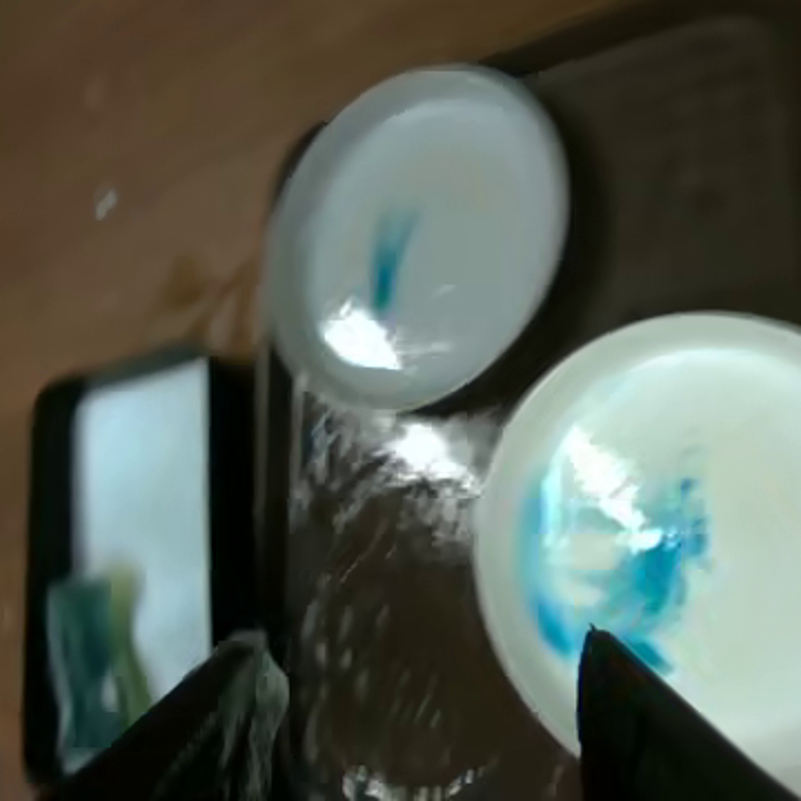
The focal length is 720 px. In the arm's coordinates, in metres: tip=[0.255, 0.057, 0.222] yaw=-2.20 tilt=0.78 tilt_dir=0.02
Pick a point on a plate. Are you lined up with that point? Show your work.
Plate: at (726, 510)
Spot straight below the gripper: (719, 567)
Gap right in the picture ~ 0.004 m
Gap up in the picture ~ 0.023 m
Picture right, in the arm's axes = (cos(yaw), sin(yaw)) = (cos(-2.20), sin(-2.20)) = (-0.589, -0.808)
Picture up, in the arm's axes = (-sin(yaw), cos(yaw)) = (0.808, -0.589)
Move = gap right * picture right + gap up * picture up = 0.004 * (-0.589, -0.808) + 0.023 * (0.808, -0.589) = (0.016, -0.017) m
New position = tip + move = (0.255, 0.057) + (0.016, -0.017) = (0.271, 0.040) m
Distance to move = sqrt(0.016**2 + (-0.017)**2) = 0.023 m
Lined up (within 0.02 m)? 0.023 >= 0.02, so no
